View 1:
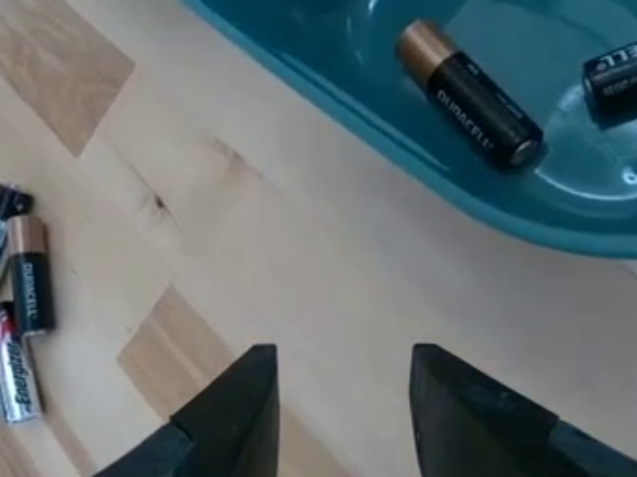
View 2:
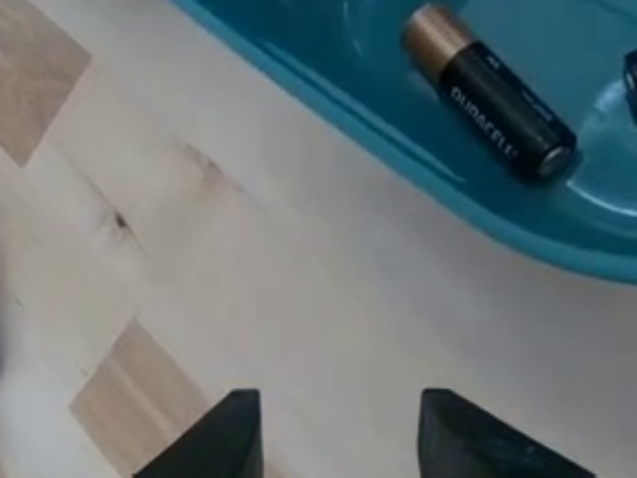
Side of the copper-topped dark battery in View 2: right.
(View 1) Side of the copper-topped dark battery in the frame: right.
